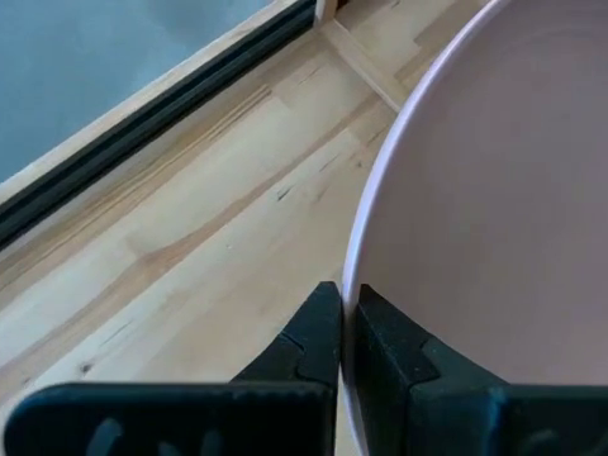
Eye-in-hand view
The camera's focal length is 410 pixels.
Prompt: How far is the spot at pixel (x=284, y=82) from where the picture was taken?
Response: around 14.9 inches

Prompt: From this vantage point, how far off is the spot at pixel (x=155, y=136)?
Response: around 13.8 inches

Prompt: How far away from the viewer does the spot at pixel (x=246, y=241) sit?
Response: around 13.3 inches

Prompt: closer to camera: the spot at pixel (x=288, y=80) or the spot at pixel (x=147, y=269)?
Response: the spot at pixel (x=147, y=269)

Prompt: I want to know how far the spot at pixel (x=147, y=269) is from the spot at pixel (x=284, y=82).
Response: around 8.0 inches

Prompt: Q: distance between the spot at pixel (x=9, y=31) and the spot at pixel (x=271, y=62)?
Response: around 53.3 inches

